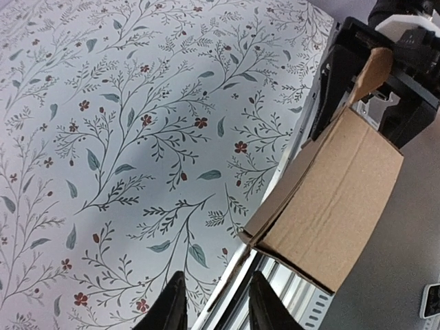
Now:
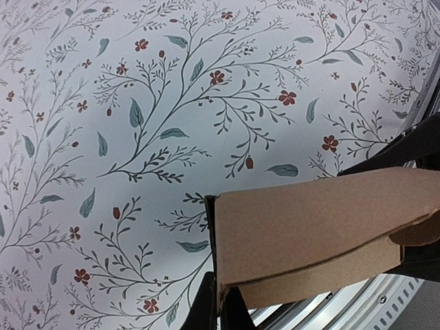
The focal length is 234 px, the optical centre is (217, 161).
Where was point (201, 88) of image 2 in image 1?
[136, 130]
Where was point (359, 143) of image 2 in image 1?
[264, 141]
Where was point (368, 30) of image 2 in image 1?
[259, 51]
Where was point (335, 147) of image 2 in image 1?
[245, 149]
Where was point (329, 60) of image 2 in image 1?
[228, 85]
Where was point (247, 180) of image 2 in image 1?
[185, 189]
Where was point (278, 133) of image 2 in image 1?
[199, 150]
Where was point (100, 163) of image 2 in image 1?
[73, 204]
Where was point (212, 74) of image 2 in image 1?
[142, 118]
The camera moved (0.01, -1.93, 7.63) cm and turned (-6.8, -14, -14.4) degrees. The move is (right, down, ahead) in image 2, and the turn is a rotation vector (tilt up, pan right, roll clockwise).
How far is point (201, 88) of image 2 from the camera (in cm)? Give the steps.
In image 1: (136, 130)
Lens distortion: small
Without the rotation = (136, 130) rotated by (6.8, 14, 14.4) degrees = (208, 92)
Disparity in x = 208 - 201 = 7 px, too small to triangulate
Depth ≈ 22.3 cm
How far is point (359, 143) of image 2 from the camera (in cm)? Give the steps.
In image 1: (264, 141)
Lens distortion: too large to triangulate
Depth ≈ 21.7 cm
